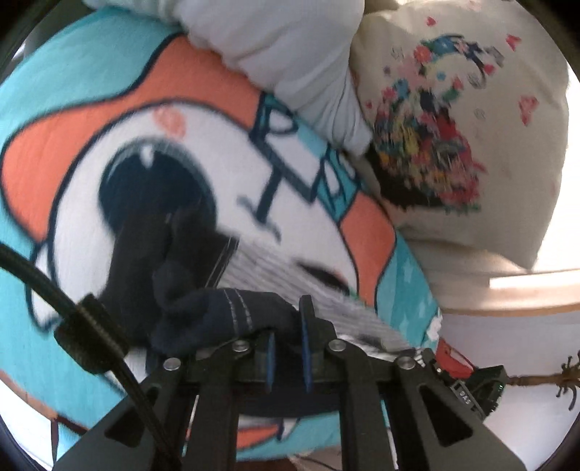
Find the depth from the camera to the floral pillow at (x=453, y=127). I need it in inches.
5.2 inches.
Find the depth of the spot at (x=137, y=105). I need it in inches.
4.9 inches.
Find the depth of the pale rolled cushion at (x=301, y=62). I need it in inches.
5.7 inches.
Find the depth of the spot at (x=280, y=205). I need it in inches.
8.4 inches.
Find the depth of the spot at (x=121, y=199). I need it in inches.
4.8 inches.
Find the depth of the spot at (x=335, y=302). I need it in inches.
8.4 inches.
